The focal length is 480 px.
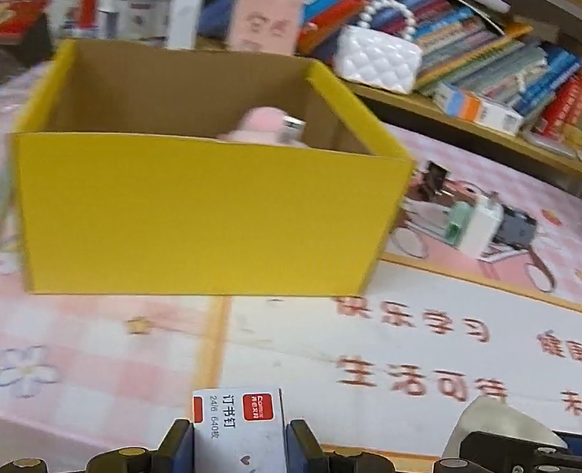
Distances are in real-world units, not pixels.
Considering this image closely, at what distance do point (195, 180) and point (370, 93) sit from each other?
0.522 m

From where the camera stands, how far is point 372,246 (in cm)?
33.7

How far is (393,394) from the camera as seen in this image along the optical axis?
298mm

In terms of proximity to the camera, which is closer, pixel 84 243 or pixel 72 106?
pixel 84 243

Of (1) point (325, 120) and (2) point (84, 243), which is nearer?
(2) point (84, 243)

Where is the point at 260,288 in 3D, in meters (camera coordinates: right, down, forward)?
(-0.021, 0.036, 0.335)

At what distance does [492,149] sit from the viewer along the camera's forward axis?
77.6 cm

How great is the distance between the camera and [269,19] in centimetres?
55.2

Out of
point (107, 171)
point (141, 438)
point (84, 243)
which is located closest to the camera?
point (141, 438)

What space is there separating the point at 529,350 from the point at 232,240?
270 mm

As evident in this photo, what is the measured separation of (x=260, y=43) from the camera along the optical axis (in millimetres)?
568

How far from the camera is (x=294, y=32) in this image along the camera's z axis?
578 millimetres

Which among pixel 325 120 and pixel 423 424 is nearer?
pixel 423 424

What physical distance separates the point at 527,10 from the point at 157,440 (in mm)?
912

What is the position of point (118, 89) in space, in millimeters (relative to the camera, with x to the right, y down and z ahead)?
(-158, -143, 424)

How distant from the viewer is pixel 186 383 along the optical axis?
265mm

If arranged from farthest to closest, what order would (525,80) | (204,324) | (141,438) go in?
(525,80)
(204,324)
(141,438)

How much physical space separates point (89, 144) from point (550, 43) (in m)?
0.863

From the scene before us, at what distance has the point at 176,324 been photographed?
299mm

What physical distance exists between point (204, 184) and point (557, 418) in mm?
310

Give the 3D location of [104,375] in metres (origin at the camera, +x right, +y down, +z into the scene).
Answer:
(-0.107, 0.078, 0.254)

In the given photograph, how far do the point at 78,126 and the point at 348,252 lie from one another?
288 mm

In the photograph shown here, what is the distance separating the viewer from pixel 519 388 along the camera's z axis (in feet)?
1.092
